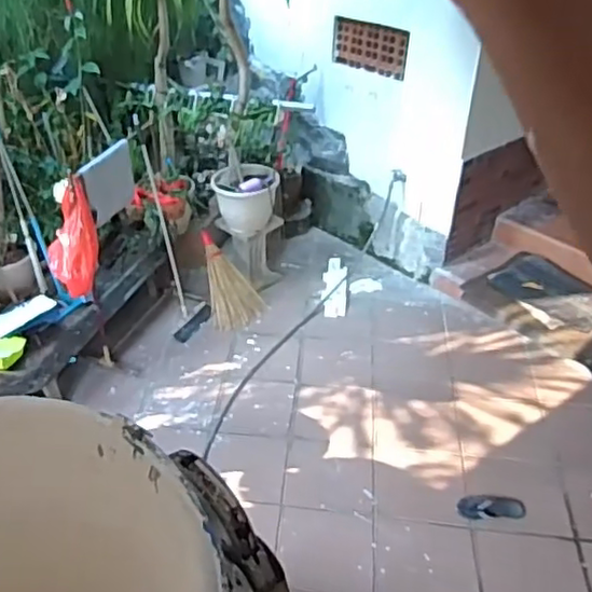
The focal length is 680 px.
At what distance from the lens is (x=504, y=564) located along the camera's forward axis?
2.578 m

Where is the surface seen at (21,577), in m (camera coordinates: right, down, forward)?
(-0.224, 0.230, 0.510)

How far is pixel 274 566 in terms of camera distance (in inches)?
18.69

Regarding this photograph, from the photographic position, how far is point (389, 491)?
2.819m

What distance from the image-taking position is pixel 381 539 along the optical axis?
265.5 centimetres

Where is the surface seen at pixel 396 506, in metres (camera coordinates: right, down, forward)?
(0.370, 0.843, 2.764)

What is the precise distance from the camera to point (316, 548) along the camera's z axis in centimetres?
262.4

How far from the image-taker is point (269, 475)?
2.891 m

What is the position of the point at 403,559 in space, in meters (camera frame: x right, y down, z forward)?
(0.376, 0.990, 2.596)

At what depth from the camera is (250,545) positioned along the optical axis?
1.529ft

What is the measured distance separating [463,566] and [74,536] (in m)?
2.358

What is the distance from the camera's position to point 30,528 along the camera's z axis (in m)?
0.494

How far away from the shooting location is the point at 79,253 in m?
2.823
